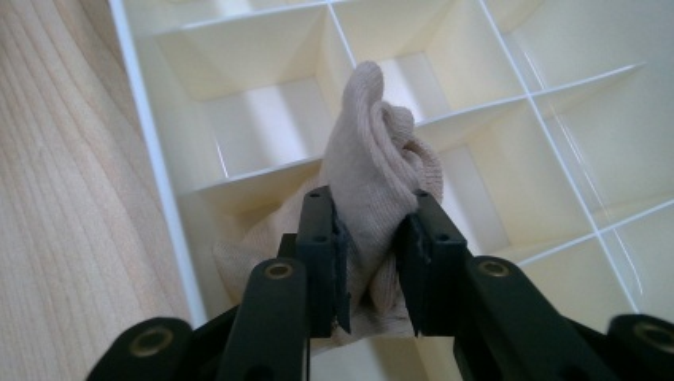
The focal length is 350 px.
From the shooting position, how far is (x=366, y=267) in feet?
0.300

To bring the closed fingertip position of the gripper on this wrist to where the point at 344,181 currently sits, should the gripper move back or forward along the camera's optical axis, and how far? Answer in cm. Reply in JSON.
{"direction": "back", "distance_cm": 2.2}

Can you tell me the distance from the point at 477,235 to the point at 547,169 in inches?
1.82

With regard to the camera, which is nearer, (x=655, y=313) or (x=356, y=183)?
(x=356, y=183)

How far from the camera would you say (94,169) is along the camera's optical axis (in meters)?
0.149

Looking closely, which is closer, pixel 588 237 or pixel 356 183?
pixel 356 183

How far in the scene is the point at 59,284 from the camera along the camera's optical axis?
136 mm

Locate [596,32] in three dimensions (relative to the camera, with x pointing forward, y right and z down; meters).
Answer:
(0.160, 0.122, -0.074)

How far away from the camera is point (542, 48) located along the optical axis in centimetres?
18.6

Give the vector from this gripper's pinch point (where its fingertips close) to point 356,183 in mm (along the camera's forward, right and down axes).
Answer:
(-25, -4, -8)

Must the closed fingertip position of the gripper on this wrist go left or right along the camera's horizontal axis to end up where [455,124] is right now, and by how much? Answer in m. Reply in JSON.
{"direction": "right", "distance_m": 0.039}

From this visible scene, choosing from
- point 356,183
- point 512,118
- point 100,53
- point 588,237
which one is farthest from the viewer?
point 100,53

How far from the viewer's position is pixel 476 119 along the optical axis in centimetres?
14.1

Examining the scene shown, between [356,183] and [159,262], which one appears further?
[159,262]

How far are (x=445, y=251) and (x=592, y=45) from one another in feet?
0.520

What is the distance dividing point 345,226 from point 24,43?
0.179 metres

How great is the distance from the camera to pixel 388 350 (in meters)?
0.146

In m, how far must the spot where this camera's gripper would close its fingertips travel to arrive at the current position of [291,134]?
0.069

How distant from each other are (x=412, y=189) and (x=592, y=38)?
0.472 ft

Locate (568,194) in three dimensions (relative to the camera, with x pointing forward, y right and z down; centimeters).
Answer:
(12.9, 8.7, 0.2)

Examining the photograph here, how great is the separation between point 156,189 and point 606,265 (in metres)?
0.180

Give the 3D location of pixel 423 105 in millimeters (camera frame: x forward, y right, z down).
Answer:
(179, 45, -44)

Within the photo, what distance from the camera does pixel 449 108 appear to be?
0.180 metres

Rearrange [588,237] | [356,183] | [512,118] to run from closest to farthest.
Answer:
[356,183], [588,237], [512,118]

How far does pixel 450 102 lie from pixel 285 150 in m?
0.089

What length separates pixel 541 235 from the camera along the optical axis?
0.147 m

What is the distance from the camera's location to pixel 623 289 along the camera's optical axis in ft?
0.395
